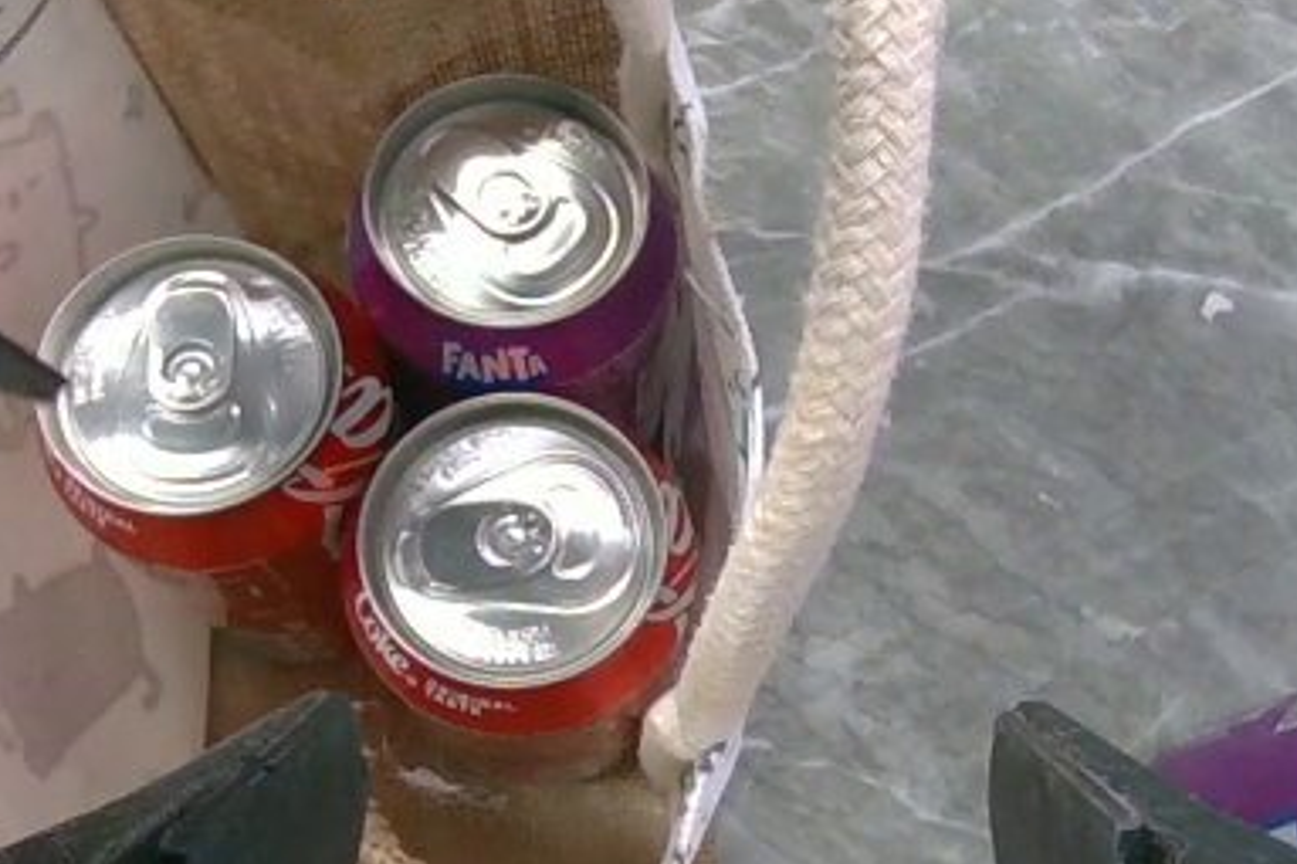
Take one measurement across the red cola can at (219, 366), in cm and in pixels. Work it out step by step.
True span ≈ 6.2 cm
Edges: (179, 570), (244, 245)
Apparent span = √((244 − 179)² + (570 − 245)²) = 331 px
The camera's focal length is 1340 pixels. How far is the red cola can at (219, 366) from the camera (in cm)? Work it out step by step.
Distance = focal length × true span ÷ apparent span = 1340 × 6.2 ÷ 331 = 25.1 cm
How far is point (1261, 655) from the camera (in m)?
0.360
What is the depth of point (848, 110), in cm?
11.8
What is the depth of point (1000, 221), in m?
0.389
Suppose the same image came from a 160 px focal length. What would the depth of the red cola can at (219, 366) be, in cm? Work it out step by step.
Distance = focal length × true span ÷ apparent span = 160 × 6.2 ÷ 331 = 3.0 cm
